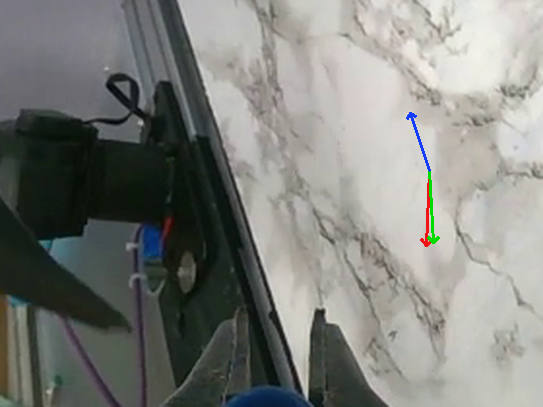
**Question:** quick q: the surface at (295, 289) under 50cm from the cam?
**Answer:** Yes.

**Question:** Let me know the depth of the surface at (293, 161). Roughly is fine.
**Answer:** About 44cm.

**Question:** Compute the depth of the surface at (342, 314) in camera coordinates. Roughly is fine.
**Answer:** Estimated at 38cm.

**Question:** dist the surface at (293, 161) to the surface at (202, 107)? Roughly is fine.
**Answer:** Just about 17cm.

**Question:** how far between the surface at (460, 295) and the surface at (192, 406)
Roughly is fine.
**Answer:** About 22cm apart.

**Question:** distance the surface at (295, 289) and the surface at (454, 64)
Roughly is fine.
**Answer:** It comes to 16cm.

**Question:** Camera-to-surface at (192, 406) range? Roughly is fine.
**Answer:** The camera is 10cm from the surface at (192, 406).

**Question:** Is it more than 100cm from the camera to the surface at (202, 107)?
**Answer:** No.

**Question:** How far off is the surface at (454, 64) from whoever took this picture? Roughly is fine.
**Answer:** It's about 32cm away.

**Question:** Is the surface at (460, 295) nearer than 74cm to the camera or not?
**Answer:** Yes.

